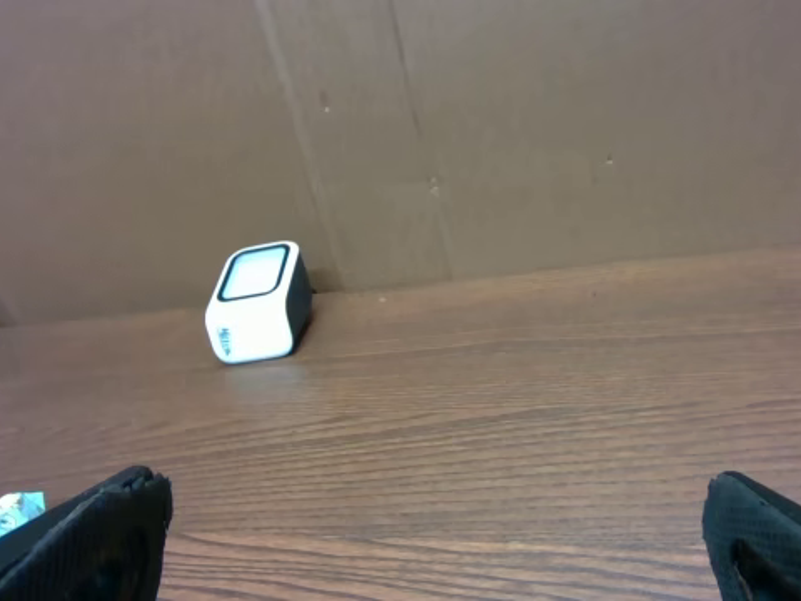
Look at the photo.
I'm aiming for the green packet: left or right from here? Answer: Left.
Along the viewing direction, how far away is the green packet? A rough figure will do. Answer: I'd estimate 15 inches.
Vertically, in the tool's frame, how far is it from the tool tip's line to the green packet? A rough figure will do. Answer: Offset is 9 inches down.
